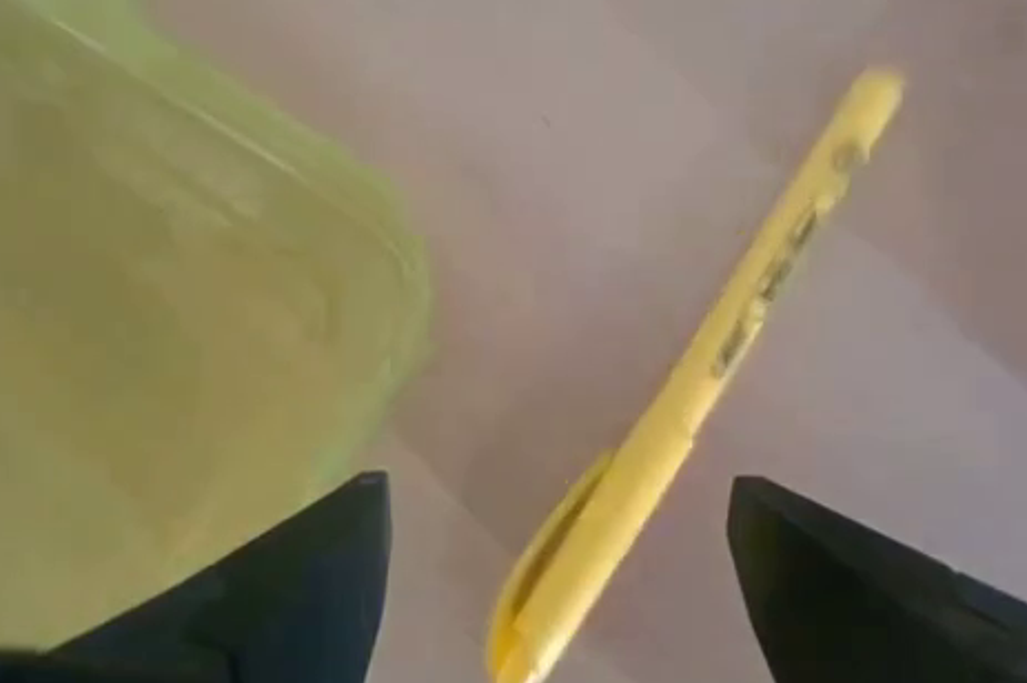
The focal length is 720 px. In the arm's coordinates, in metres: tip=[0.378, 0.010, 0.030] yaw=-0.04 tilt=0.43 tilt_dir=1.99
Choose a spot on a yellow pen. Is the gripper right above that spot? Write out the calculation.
Yellow pen: pixel (568, 562)
Spot straight below the gripper: (583, 480)
Gap right in the picture ~ -0.002 m
Gap up in the picture ~ -0.015 m
Picture right, in the arm's axes = (cos(yaw), sin(yaw)) = (cos(-0.04), sin(-0.04)) = (0.999, -0.040)
Picture up, in the arm's axes = (-sin(yaw), cos(yaw)) = (0.040, 0.999)
Move = gap right * picture right + gap up * picture up = -0.002 * (0.999, -0.040) + (-0.015) * (0.040, 0.999) = (-0.003, -0.015) m
Goal = tip + move = (0.378, 0.010) + (-0.003, -0.015) = (0.375, -0.005) m
Length of the move = sqrt((-0.003)**2 + (-0.015)**2) = 0.015 m
Lined up (within 0.02 m)? 0.015 < 0.02, so yes
